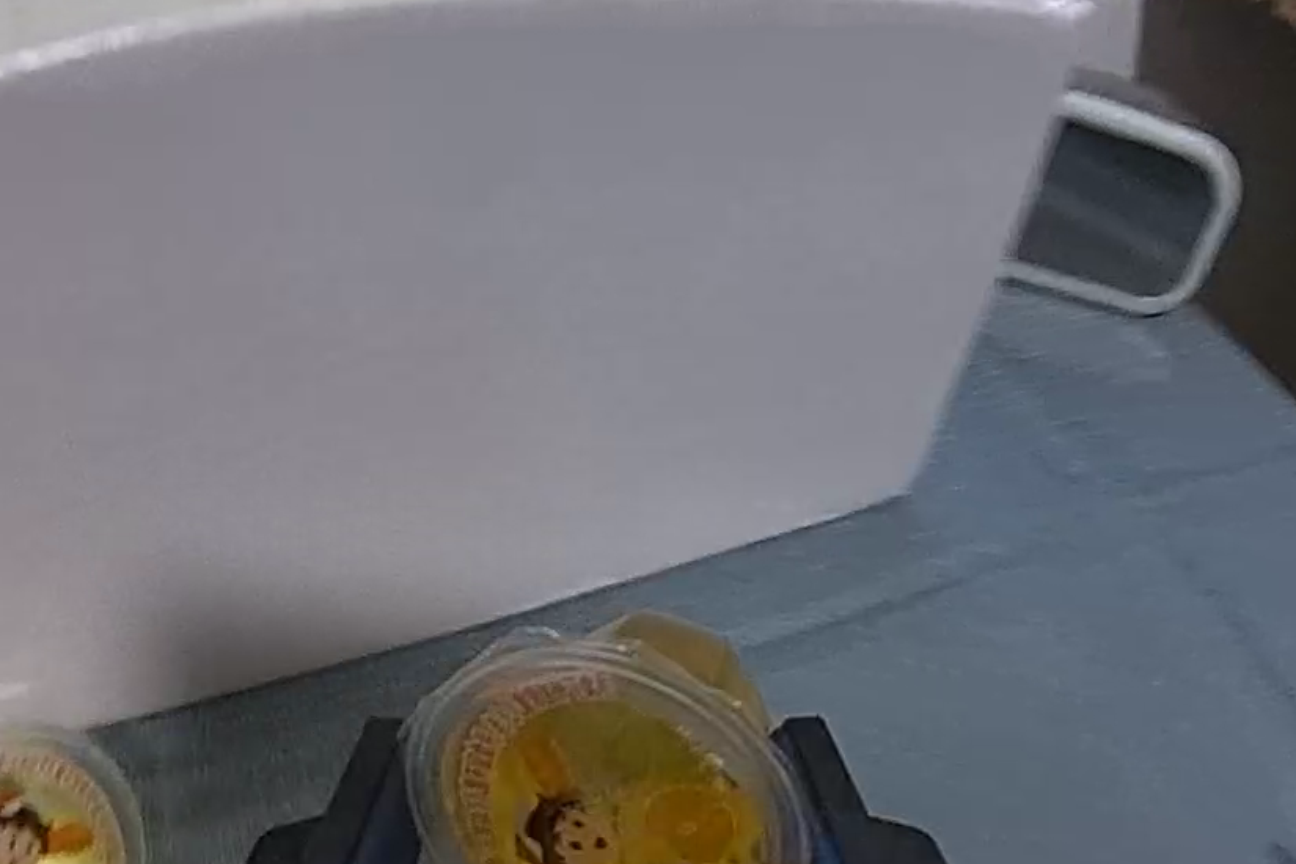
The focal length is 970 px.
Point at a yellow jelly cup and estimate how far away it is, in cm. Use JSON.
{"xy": [607, 827], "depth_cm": 9.9}
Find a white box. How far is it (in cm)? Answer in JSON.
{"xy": [241, 346], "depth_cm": 11.4}
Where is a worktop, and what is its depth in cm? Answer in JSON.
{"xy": [1087, 662], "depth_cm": 18.9}
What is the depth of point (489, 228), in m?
0.118
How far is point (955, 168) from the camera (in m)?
0.145
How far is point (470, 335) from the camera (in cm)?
12.9
